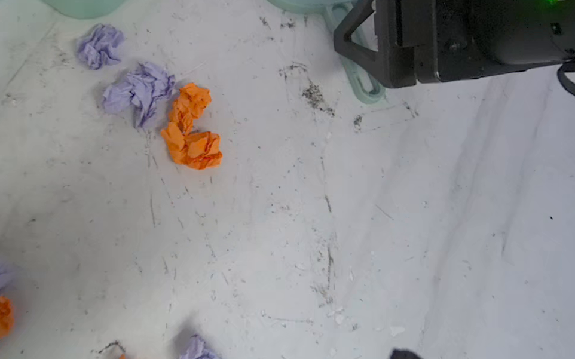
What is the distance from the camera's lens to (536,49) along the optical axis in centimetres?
21.4

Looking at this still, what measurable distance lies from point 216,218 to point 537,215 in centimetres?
22.7

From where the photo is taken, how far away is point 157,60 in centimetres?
27.7

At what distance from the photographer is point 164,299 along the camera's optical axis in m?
0.237

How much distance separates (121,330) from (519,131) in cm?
31.6

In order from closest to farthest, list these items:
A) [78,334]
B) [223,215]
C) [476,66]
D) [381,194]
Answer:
[78,334]
[476,66]
[223,215]
[381,194]

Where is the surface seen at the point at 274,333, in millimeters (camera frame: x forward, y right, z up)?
(254, -10, -85)

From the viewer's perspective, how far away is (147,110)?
0.256m

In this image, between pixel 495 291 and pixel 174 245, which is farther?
pixel 495 291

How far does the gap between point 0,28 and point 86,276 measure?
177 millimetres

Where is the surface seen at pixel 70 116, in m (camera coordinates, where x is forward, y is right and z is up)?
(0.245, -0.145, 0.039)

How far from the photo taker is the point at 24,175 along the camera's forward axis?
0.226m

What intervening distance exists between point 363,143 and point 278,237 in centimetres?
9.2

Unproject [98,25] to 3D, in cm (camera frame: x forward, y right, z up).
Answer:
(26.3, -13.5, 10.4)

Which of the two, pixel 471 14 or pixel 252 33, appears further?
pixel 252 33

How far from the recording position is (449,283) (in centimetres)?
29.9

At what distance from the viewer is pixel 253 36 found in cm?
30.7

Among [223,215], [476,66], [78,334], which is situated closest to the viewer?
[78,334]

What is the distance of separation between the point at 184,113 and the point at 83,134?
0.225 feet

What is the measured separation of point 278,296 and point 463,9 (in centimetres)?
18.0

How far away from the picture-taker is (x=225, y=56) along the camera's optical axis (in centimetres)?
29.5

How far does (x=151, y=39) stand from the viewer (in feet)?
0.916

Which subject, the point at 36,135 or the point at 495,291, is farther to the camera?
the point at 495,291
